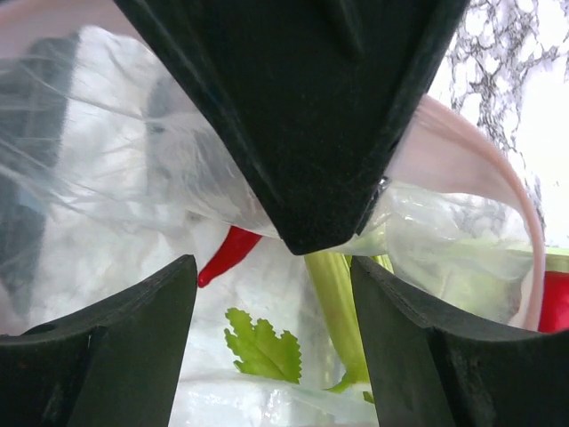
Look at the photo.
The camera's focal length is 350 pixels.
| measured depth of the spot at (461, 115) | 0.352 metres |
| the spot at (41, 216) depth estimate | 0.276 metres |
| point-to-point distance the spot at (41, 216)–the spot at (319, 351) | 0.260 metres |
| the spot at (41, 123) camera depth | 0.278 metres |
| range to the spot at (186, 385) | 0.293 metres |
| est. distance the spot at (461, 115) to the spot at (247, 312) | 0.286 metres |
